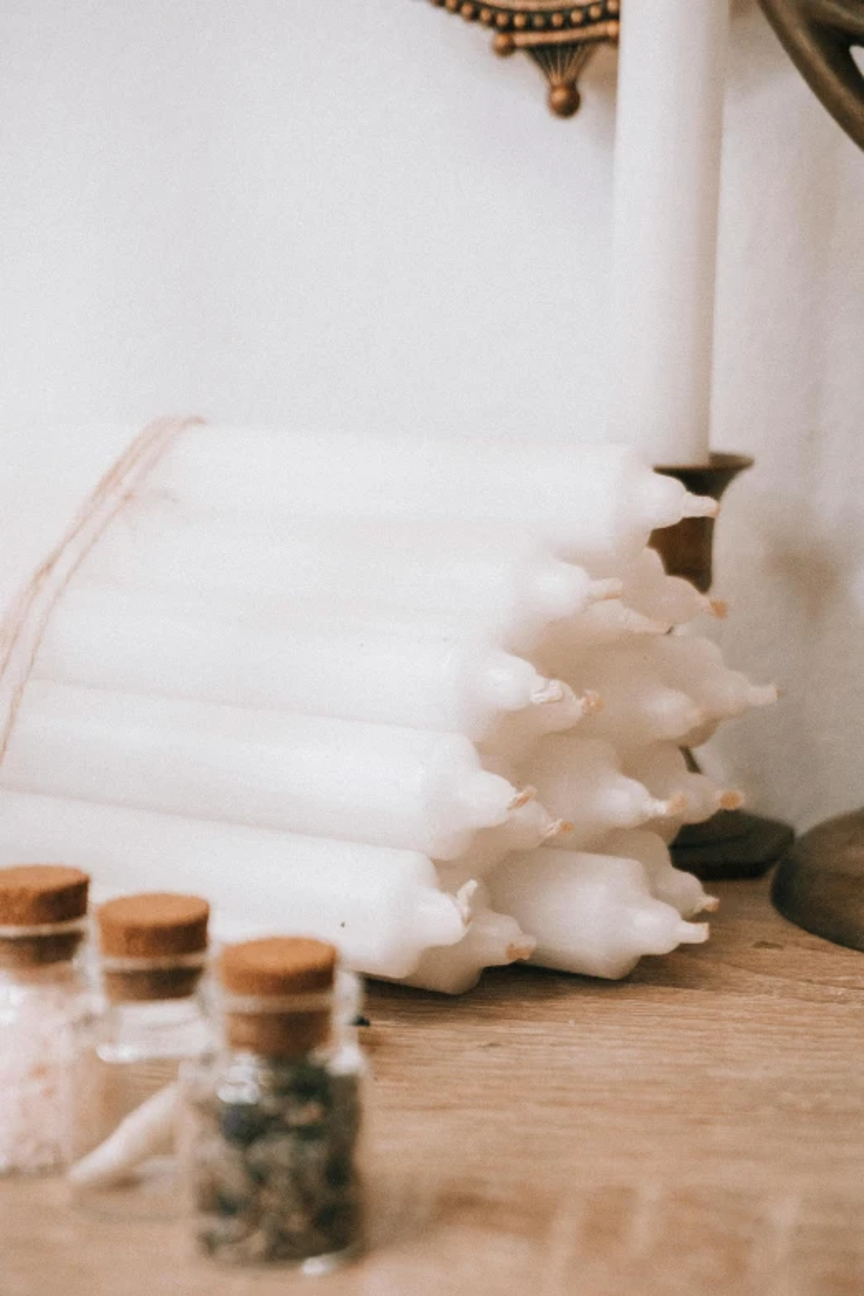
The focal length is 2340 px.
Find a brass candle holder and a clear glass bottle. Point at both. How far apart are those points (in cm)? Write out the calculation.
Brass candle holder: pixel (697, 566), depth ≈ 50.7 cm
Clear glass bottle: pixel (277, 1113), depth ≈ 34.2 cm
Difference in the image plane ≈ 11.7 cm
Depth difference = 50.7 - 34.2 = 16.5 cm
Straight-line distance = √(difference in the image plane² + depth difference²) = √(11.7² + 16.5²) = 20.2 cm
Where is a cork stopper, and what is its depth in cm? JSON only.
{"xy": [278, 995], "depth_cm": 34.4}
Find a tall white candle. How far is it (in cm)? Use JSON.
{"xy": [431, 482], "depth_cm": 47.3}
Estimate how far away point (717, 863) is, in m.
0.529
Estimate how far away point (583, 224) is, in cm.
58.3
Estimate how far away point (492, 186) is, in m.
0.592
